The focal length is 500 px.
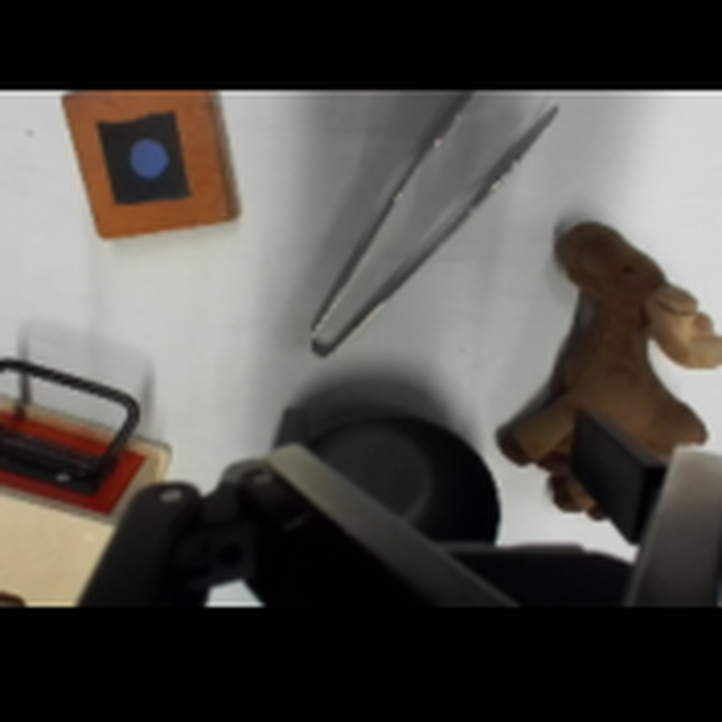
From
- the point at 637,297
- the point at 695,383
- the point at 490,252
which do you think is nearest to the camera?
the point at 637,297

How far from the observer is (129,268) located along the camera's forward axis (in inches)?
14.45

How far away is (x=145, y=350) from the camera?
0.386 m

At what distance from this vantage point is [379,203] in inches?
14.51

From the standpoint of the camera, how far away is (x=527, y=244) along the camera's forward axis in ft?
1.269

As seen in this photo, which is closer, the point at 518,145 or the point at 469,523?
the point at 518,145

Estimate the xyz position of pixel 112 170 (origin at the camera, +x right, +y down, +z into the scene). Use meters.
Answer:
(-0.160, -0.123, 0.312)

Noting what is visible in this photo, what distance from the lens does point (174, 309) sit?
37.9cm

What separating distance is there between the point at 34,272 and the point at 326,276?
0.218 m

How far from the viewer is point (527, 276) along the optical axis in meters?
0.394

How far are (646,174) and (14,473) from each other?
50.0cm

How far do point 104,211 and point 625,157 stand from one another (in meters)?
0.373

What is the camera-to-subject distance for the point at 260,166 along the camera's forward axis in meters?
0.354

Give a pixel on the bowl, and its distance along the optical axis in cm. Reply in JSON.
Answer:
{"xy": [395, 465], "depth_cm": 42.4}

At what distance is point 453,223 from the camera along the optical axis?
1.236 feet

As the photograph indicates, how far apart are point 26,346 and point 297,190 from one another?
243 millimetres

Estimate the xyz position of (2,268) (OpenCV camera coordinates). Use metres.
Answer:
(-0.268, -0.069, 0.359)

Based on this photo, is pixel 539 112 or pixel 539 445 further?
pixel 539 445

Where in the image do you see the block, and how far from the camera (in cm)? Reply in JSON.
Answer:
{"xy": [149, 162], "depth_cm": 31.2}

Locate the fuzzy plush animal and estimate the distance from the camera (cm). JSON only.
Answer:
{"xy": [609, 350], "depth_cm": 36.7}
